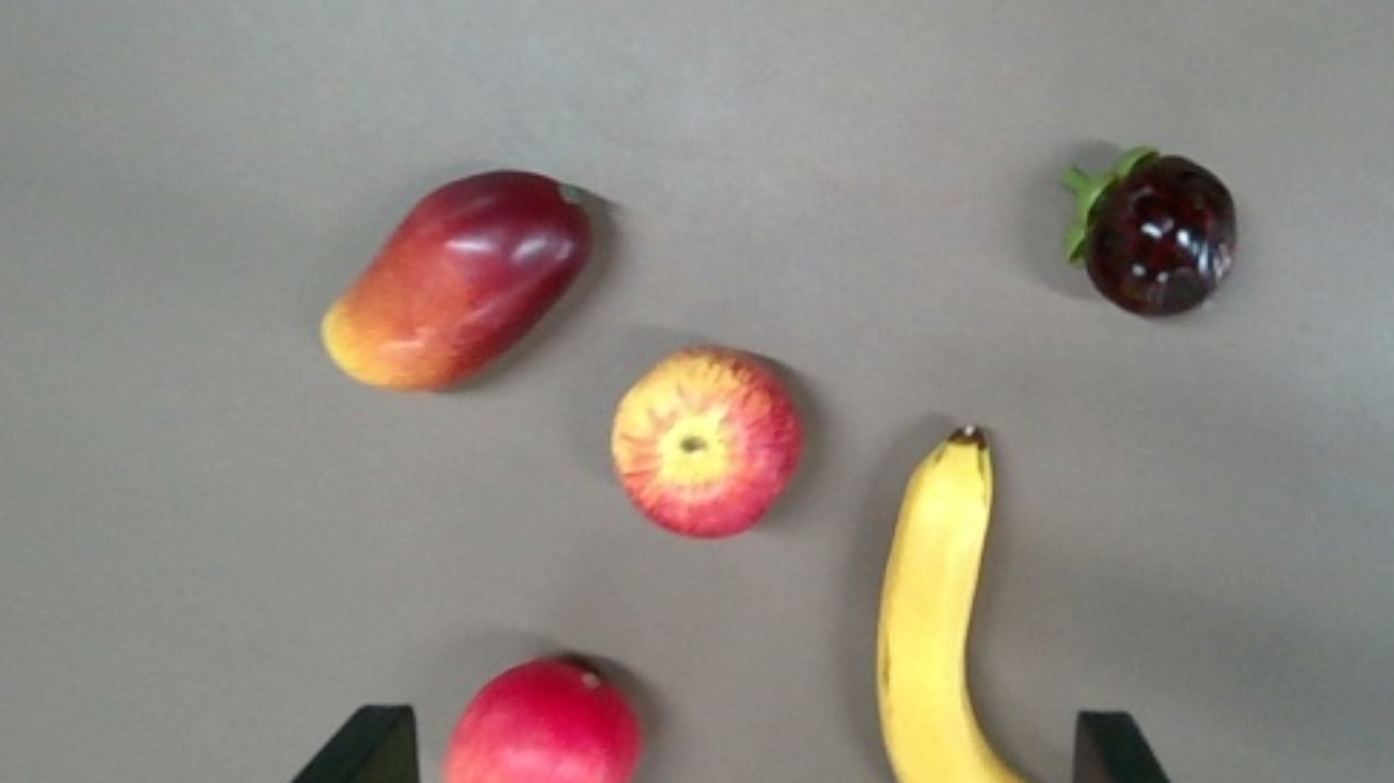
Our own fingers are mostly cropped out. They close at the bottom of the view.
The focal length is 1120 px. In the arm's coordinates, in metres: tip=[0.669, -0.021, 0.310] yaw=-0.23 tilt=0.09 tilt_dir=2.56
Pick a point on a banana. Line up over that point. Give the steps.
Banana: at (933, 652)
Where the gripper would land: (853, 448)
Offset right in the picture ≈ 0.032 m
Offset up in the picture ≈ -0.077 m
Picture right, in the arm's axes = (cos(yaw), sin(yaw)) = (cos(-0.23), sin(-0.23)) = (0.974, -0.228)
Picture up, in the arm's axes = (-sin(yaw), cos(yaw)) = (0.228, 0.974)
Move = offset right * picture right + offset up * picture up = 0.032 * (0.974, -0.228) + (-0.077) * (0.228, 0.974) = (0.014, -0.082) m
New position = tip + move = (0.669, -0.021) + (0.014, -0.082) = (0.683, -0.103) m
Length of the move = sqrt(0.014^2 + (-0.082)^2) = 0.083 m
Lined up before the move (within 0.02 m)? 0.083 >= 0.02, so no
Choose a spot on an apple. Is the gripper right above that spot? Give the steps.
Apple: at (707, 440)
Where the gripper would land: (853, 448)
Offset right in the picture ≈ -0.051 m
Offset up in the picture ≈ 0.014 m
Picture right, in the arm's axes = (cos(yaw), sin(yaw)) = (cos(-0.23), sin(-0.23)) = (0.974, -0.228)
Picture up, in the arm's axes = (-sin(yaw), cos(yaw)) = (0.228, 0.974)
Move = offset right * picture right + offset up * picture up = -0.051 * (0.974, -0.228) + 0.014 * (0.228, 0.974) = (-0.046, 0.025) m
New position = tip + move = (0.669, -0.021) + (-0.046, 0.025) = (0.623, 0.004) m
Length of the move = sqrt((-0.046)^2 + 0.025^2) = 0.052 m
Lined up (within 0.02 m)? 0.052 >= 0.02, so no
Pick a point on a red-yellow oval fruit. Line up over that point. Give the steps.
Red-yellow oval fruit: at (460, 276)
Where the gripper would land: (853, 448)
Offset right in the picture ≈ -0.148 m
Offset up in the picture ≈ 0.077 m
Picture right, in the arm's axes = (cos(yaw), sin(yaw)) = (cos(-0.23), sin(-0.23)) = (0.974, -0.228)
Picture up, in the arm's axes = (-sin(yaw), cos(yaw)) = (0.228, 0.974)
Move = offset right * picture right + offset up * picture up = -0.148 * (0.974, -0.228) + 0.077 * (0.228, 0.974) = (-0.127, 0.109) m
New position = tip + move = (0.669, -0.021) + (-0.127, 0.109) = (0.542, 0.088) m
Length of the move = sqrt((-0.127)^2 + 0.109^2) = 0.167 m
Lined up before the move (within 0.02 m)? 0.167 >= 0.02, so no
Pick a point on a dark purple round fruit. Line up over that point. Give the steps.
Dark purple round fruit: at (1151, 236)
Where the gripper would land: (853, 448)
Offset right in the picture ≈ 0.115 m
Offset up in the picture ≈ 0.087 m
Picture right, in the arm's axes = (cos(yaw), sin(yaw)) = (cos(-0.23), sin(-0.23)) = (0.974, -0.228)
Picture up, in the arm's axes = (-sin(yaw), cos(yaw)) = (0.228, 0.974)
Move = offset right * picture right + offset up * picture up = 0.115 * (0.974, -0.228) + 0.087 * (0.228, 0.974) = (0.132, 0.059) m
New position = tip + move = (0.669, -0.021) + (0.132, 0.059) = (0.801, 0.038) m
Length of the move = sqrt(0.132^2 + 0.059^2) = 0.145 m
Lined up before the move (within 0.02 m)? 0.145 >= 0.02, so no
